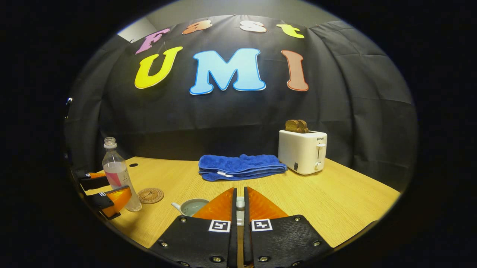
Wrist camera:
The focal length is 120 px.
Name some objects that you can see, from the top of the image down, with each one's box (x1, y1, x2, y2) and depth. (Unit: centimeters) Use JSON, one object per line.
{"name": "blue letter M", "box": [190, 48, 266, 95], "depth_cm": 52.5}
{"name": "white toaster", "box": [278, 130, 327, 175], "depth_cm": 35.6}
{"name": "blue towel", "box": [199, 154, 287, 181], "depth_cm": 42.6}
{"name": "round wooden coaster", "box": [138, 188, 164, 204], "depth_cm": 22.4}

